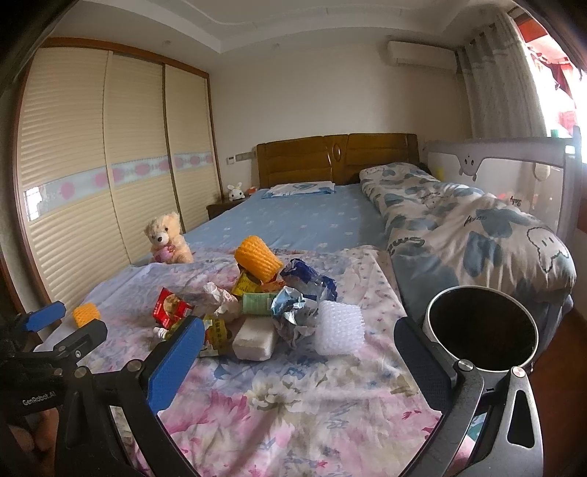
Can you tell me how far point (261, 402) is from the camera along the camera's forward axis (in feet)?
0.69

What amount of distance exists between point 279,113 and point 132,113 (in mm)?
1570

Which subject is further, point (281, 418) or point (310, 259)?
point (310, 259)

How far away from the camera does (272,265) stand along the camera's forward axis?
1.253ft

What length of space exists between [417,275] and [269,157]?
2303mm

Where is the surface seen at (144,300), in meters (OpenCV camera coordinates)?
(-0.375, 0.117, 0.451)

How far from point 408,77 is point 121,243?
316.1cm

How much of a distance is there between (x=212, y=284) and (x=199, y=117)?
8.618 feet

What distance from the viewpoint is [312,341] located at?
0.29 metres

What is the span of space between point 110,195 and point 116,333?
4.703 ft

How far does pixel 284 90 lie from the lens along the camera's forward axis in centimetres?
208.4

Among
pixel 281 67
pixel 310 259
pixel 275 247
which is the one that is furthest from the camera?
pixel 281 67

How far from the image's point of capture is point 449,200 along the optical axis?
800 mm

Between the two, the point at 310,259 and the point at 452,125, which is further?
the point at 452,125

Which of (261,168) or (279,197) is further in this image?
(261,168)

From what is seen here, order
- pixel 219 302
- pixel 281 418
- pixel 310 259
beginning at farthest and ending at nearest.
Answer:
1. pixel 310 259
2. pixel 219 302
3. pixel 281 418

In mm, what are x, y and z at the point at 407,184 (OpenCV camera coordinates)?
(778, -481, 1434)

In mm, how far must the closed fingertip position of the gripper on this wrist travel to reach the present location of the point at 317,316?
154

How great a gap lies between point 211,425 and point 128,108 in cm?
215.9

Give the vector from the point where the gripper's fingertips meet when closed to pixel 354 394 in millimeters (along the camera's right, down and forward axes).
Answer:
(59, 118, 76)

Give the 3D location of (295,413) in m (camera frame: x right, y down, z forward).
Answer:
(-0.003, 0.167, 0.191)

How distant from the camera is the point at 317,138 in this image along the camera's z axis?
2186 mm

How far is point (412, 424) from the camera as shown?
15.2cm

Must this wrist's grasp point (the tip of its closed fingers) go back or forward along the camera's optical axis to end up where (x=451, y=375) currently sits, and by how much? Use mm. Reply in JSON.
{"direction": "back", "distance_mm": 75}

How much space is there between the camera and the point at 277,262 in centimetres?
38.9

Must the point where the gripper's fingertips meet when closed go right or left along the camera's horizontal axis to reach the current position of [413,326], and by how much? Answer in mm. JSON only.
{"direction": "right", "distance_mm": 49}

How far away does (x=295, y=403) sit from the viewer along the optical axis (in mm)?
204
